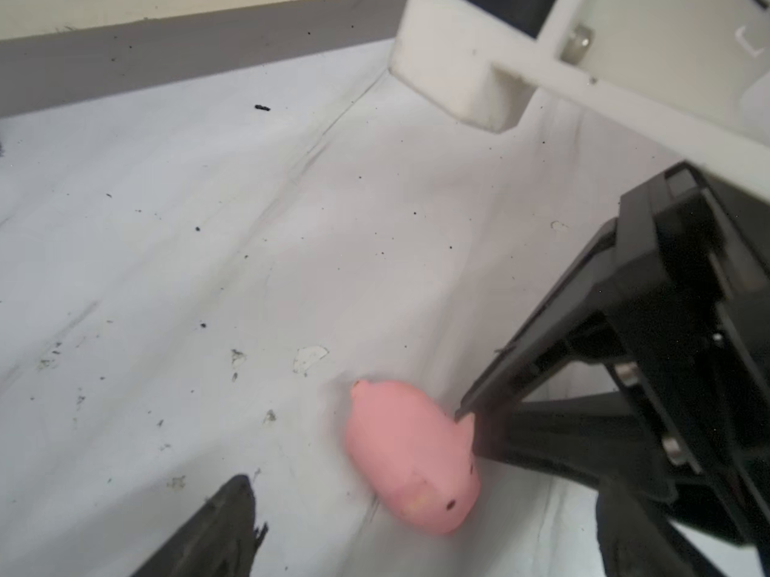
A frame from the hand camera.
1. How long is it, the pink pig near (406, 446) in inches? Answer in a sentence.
Physically, the pink pig near (406, 446) is about 1.7 in in length.
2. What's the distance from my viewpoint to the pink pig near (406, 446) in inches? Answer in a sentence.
From the lens, the pink pig near (406, 446) is about 4.7 in away.
